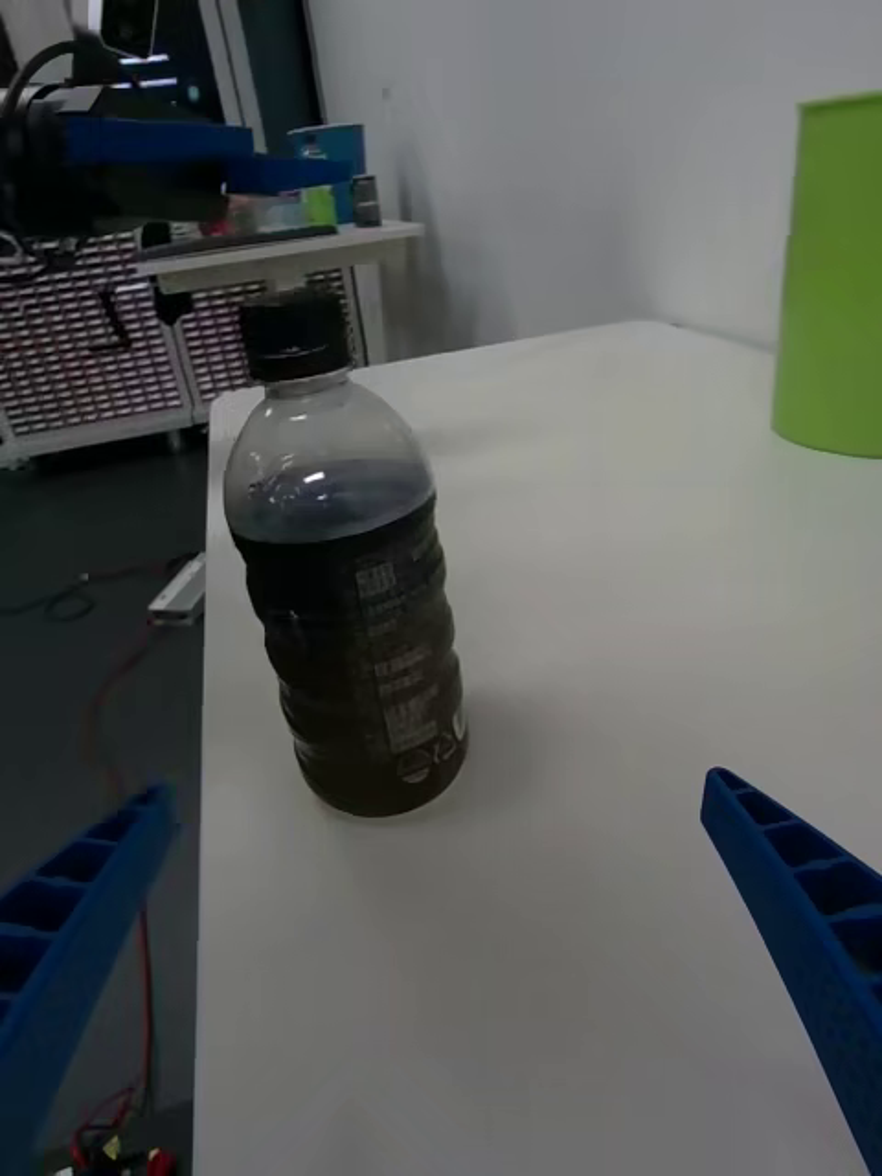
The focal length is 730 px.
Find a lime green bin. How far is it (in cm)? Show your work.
Position in the image: (835, 276)
Opposite edges: (826, 100), (826, 451)
Size in the image = 451 - 100 = 351 px
Physical size ≈ 22.5 cm
Depth = focal length × physical size / size in the image = 730 × 22.5 / 351 = 46.8 cm
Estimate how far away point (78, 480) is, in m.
3.39
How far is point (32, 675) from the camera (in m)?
1.98
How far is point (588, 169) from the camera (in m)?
1.08
